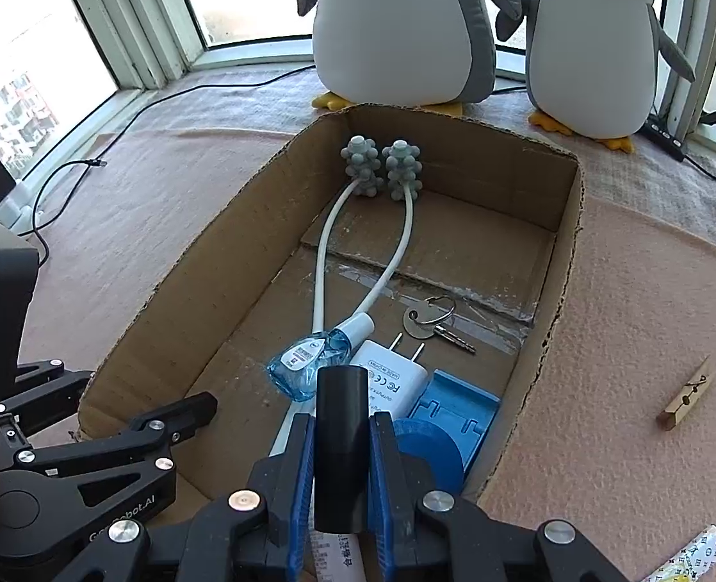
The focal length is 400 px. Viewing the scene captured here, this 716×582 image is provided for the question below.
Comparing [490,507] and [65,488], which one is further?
[490,507]

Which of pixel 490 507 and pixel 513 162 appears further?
pixel 513 162

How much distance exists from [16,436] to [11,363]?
0.067m

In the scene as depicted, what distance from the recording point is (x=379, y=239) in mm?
248

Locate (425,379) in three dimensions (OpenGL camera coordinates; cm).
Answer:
(3.1, -4.0, -17.7)

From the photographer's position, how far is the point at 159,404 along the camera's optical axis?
0.632ft

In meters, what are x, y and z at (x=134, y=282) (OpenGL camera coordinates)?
(-0.173, 0.010, -0.275)

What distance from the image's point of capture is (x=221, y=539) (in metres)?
0.060

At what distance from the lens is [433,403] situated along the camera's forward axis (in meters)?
0.181

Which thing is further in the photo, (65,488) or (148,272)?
(148,272)

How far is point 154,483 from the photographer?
0.384 ft

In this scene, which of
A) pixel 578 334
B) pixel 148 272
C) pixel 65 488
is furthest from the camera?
pixel 148 272

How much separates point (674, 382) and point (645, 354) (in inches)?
1.02

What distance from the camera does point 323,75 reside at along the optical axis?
1.156ft

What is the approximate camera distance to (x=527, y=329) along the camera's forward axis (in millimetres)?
201

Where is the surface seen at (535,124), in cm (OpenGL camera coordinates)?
(16.4, 15.6, -31.8)

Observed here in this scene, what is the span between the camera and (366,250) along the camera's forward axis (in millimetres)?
244

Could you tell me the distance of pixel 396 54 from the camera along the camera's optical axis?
297 millimetres

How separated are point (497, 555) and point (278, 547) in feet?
0.136

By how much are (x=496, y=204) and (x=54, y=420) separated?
28.7cm

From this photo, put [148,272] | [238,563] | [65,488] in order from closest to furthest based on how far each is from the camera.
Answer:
[238,563], [65,488], [148,272]

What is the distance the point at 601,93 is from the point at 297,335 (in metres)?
0.308

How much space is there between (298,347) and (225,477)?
80 millimetres
